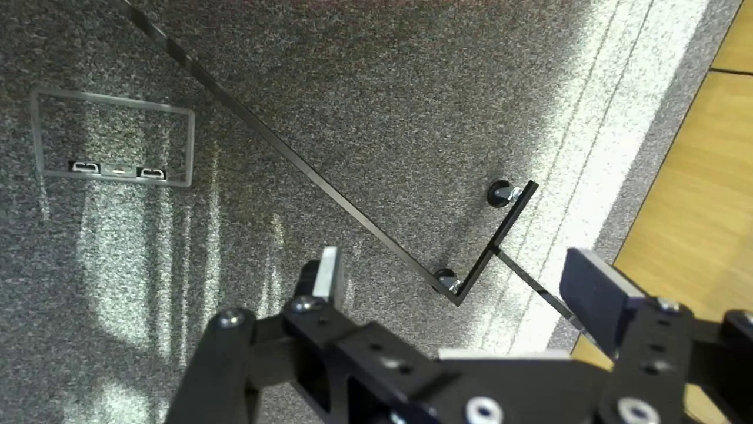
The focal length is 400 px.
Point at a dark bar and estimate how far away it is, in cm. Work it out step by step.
Position in the image: (532, 186)
Edges: (455, 303), (534, 182)
Size in pixels = √((534 − 455)² + (303 − 182)²) = 145 px
Physical size ≈ 48.3 cm
Depth = focal length × physical size / size in pixels = 400 × 48.3 / 145 = 133.2 cm
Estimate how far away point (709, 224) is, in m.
1.456
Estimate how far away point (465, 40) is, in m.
1.173
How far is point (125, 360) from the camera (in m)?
1.273
